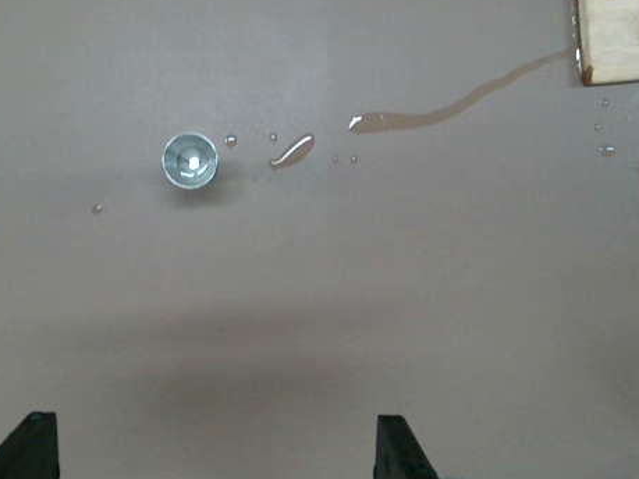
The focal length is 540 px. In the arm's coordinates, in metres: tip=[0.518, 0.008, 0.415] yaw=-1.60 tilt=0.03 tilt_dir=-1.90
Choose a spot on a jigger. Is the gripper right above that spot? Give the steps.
Jigger: pixel (190, 159)
Going straight down, the gripper lands at: (235, 240)
Offset right in the picture ≈ -0.047 m
Offset up in the picture ≈ 0.088 m
Picture right, in the arm's axes = (cos(yaw), sin(yaw)) = (cos(-1.60), sin(-1.60)) = (-0.029, -1.000)
Picture up, in the arm's axes = (-sin(yaw), cos(yaw)) = (1.000, -0.029)
Move = offset right × picture right + offset up × picture up = -0.047 × (-0.029, -1.000) + 0.088 × (1.000, -0.029) = (0.089, 0.044) m
Goal = tip + move = (0.518, 0.008) + (0.089, 0.044) = (0.607, 0.052) m
Distance to move = √(0.089² + 0.044²) = 0.099 m
Lined up (within 0.02 m)? 0.099 ≥ 0.02, so no
